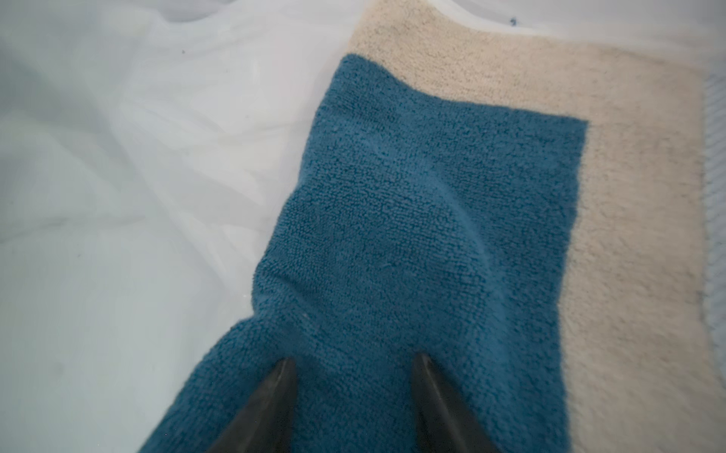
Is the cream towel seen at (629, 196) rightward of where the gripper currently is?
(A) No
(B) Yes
B
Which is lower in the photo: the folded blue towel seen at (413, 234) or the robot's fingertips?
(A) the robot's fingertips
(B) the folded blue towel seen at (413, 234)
A
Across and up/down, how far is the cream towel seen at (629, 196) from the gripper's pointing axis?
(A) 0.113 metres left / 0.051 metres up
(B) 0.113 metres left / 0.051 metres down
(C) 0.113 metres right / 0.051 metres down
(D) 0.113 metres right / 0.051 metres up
D
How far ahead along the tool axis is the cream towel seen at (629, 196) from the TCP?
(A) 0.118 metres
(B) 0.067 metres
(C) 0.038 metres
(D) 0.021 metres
C
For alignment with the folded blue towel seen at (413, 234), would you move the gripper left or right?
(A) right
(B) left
A
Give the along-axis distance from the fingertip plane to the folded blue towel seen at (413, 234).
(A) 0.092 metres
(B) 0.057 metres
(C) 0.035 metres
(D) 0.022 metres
C
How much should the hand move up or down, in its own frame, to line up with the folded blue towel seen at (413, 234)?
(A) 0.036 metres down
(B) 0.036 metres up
B
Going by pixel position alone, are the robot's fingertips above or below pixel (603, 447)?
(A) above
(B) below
A
